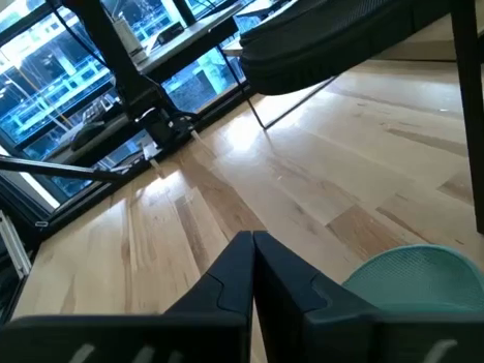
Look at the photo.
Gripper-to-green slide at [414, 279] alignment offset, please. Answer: Slide 9.7 cm to the right and 5.9 cm down.
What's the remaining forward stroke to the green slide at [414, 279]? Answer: 6.2 cm in the pointing direction.
